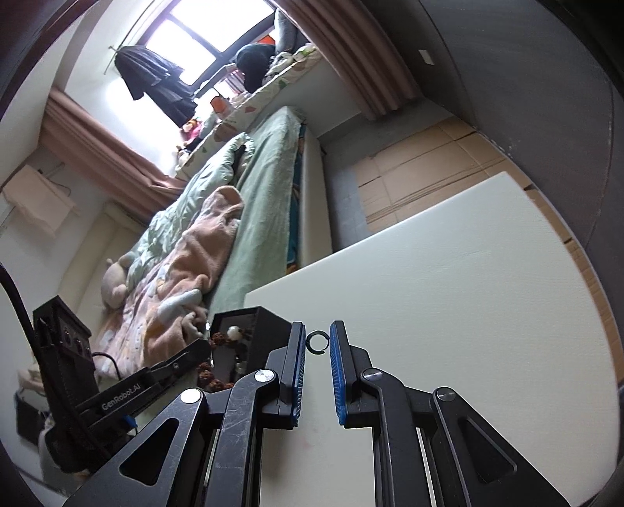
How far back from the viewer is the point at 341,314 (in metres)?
0.27

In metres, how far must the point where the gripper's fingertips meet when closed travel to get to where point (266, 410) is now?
0.07

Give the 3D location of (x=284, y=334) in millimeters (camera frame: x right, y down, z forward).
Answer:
(-38, 81, 286)

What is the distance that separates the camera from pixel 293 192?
0.83m

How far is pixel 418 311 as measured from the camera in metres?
0.21

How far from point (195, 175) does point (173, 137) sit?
1.54m

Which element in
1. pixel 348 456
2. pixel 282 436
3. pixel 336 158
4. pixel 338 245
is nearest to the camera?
pixel 348 456

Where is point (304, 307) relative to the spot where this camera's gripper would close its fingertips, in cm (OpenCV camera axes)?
(-1.5, 1.4, 17.9)

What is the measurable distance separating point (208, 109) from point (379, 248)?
2.58 m

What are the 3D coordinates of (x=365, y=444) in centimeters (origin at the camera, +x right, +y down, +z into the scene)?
(4.5, 15.9, 17.2)

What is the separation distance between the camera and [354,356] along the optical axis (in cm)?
8.7

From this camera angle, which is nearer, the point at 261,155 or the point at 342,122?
the point at 261,155

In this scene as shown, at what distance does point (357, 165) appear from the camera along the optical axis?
4.061 feet

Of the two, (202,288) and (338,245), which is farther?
(338,245)

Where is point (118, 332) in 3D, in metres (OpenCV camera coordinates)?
(-1.178, 0.380, 1.038)

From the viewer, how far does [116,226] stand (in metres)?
1.76

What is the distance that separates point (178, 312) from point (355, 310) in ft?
1.22

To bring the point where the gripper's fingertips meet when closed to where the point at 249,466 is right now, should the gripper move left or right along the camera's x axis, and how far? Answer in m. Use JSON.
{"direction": "left", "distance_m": 0.017}

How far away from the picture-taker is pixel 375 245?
0.29 m

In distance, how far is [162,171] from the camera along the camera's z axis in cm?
165.5

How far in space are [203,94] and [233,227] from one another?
152.1cm

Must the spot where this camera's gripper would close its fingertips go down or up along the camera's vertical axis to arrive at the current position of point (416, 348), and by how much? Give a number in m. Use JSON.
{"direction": "down", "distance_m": 0.036}

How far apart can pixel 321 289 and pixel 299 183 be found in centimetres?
71.6

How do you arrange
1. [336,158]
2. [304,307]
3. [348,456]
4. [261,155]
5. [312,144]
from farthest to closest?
[336,158] > [312,144] > [261,155] > [304,307] > [348,456]

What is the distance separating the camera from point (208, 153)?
1569mm

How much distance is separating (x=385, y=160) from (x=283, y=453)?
123.6 cm

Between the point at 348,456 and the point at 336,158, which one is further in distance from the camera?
the point at 336,158
